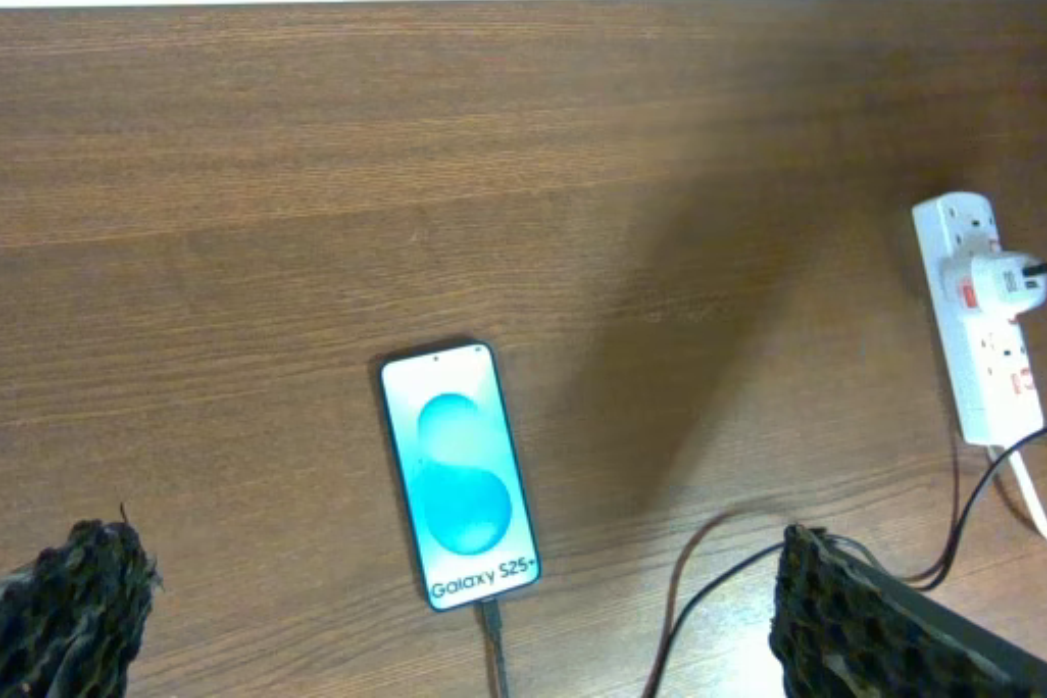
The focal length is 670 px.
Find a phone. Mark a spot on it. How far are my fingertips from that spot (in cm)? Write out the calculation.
Where the fingertips would meet: at (468, 567), depth: about 9.5 cm
Phone: at (466, 503), depth: about 41.7 cm
Ahead = object depth - fingertip depth = 41.7 - 9.5 = 32.2 cm
Right of the fingertips: about -0.4 cm
Down from the fingertips: about 7.4 cm
Total distance = sqrt(ahead^2 + right^2 + down^2) = sqrt(32.2^2 + (-0.4)^2 + 7.4^2) = 33.0 cm
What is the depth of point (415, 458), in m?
0.415
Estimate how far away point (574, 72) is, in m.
0.493
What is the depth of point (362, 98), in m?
0.446
